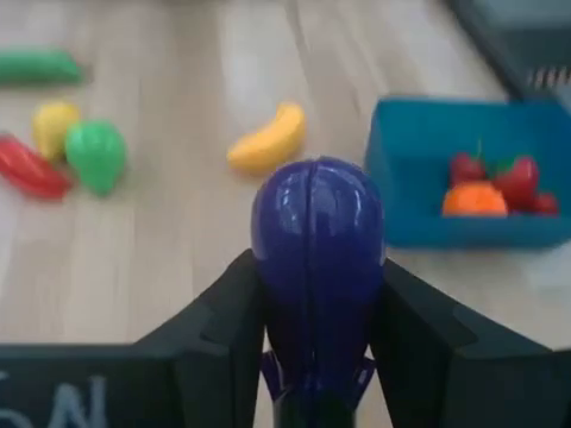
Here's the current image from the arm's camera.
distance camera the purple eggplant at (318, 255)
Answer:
80 millimetres.
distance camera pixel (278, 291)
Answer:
84 millimetres.
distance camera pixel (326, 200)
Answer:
81 millimetres.
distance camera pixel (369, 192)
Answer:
86 millimetres.
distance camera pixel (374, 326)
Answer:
91 millimetres.
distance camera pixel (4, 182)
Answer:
336 millimetres.
